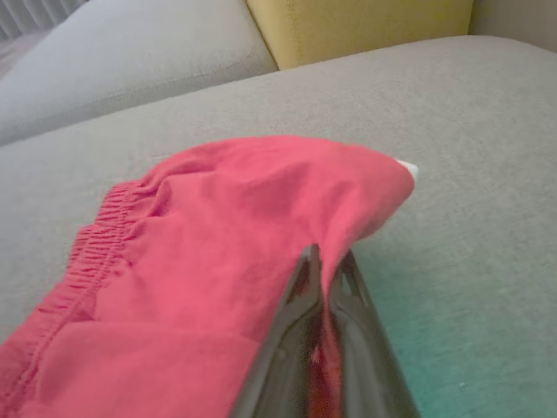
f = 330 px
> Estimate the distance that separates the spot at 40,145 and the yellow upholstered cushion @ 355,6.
16.1 inches.
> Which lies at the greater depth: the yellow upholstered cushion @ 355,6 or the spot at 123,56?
The spot at 123,56.
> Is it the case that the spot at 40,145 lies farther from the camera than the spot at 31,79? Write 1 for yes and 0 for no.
0
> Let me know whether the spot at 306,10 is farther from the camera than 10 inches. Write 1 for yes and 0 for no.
1
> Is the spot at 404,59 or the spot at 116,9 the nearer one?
The spot at 404,59.
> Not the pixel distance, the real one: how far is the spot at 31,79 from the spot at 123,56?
6.4 inches.
